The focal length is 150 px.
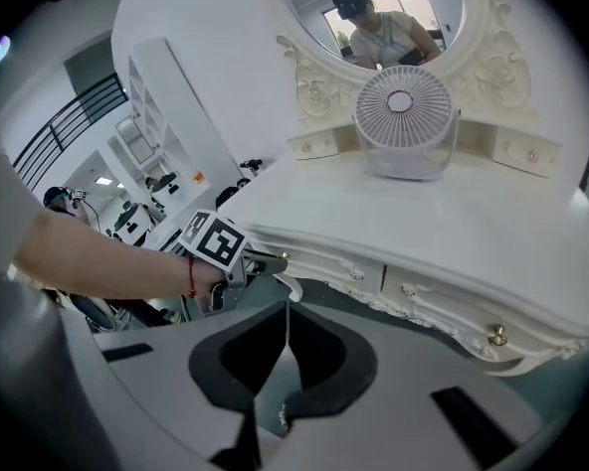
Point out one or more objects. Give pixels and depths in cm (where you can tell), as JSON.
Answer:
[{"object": "round white fan", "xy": [399, 118], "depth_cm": 15.1}, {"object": "oval mirror", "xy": [372, 19]}]

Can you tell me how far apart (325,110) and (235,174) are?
2.746 feet

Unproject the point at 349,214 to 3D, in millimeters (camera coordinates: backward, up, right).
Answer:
(-216, 32, 82)

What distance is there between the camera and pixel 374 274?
0.23 meters

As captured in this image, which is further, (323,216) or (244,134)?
(244,134)

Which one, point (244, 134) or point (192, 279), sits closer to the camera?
point (192, 279)

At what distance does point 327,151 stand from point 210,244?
1.298ft

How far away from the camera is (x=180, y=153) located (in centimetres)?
121.6

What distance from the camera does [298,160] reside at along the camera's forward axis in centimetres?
49.0

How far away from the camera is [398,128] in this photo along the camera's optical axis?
0.16 metres

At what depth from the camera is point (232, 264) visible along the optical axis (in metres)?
0.20

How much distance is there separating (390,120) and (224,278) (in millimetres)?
335

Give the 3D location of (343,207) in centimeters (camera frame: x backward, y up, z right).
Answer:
(-23.2, 4.5, 7.9)

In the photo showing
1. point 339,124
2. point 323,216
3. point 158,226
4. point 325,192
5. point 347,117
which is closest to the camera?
point 323,216

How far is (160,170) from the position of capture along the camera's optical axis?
217.3 centimetres

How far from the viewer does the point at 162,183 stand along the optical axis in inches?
68.95

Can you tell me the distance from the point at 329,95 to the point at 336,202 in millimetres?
382

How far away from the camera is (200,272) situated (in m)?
0.19
